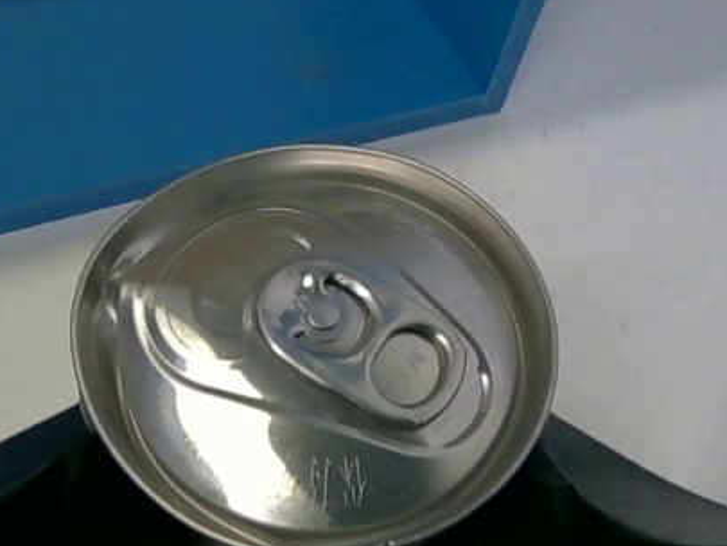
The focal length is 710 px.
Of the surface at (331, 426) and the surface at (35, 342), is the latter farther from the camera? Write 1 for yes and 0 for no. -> 1
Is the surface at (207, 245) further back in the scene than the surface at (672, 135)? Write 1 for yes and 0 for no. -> 0
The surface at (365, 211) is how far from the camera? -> ~106 millimetres.
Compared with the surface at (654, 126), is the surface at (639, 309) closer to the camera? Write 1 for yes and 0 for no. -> 1
